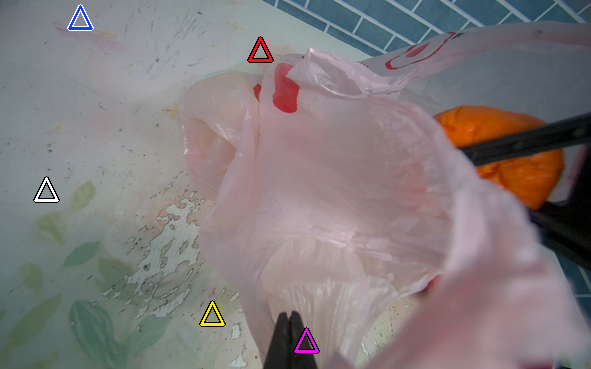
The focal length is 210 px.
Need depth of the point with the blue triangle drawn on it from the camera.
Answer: ~10.8 inches.
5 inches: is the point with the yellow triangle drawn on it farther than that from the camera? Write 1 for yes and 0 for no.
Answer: 1
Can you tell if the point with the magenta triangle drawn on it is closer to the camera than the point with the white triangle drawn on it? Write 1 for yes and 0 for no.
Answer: 1
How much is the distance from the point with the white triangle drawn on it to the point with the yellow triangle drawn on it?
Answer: ~7.6 inches.
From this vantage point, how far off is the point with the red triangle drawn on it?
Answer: ~15.0 inches.
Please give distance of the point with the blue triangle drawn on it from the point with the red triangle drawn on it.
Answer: ~9.8 inches.
